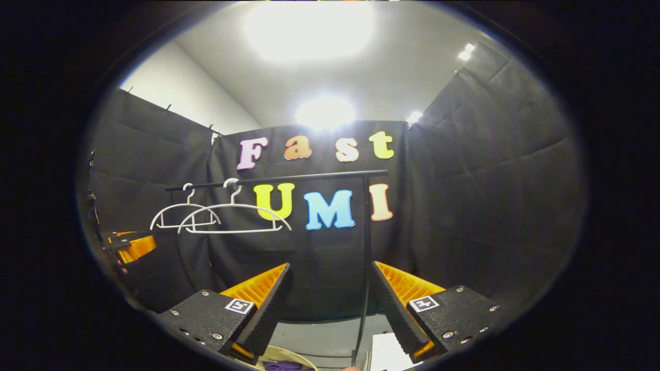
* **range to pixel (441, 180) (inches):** 32.1
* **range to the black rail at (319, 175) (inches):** 17.0
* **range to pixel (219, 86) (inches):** 64.9
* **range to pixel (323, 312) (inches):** 42.1
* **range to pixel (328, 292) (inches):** 43.1
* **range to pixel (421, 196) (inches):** 40.7
